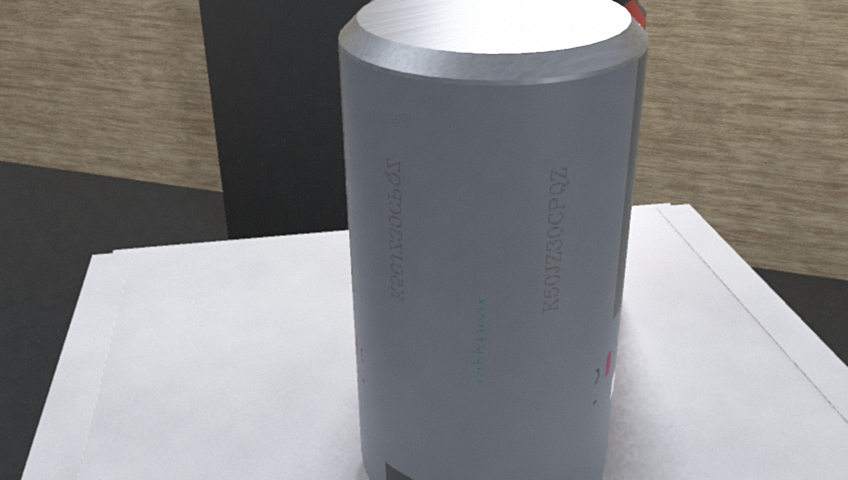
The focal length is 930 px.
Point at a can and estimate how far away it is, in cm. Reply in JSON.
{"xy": [489, 231], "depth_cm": 18.5}
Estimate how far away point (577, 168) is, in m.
0.183
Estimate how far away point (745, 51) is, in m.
2.639
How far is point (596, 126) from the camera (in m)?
0.181
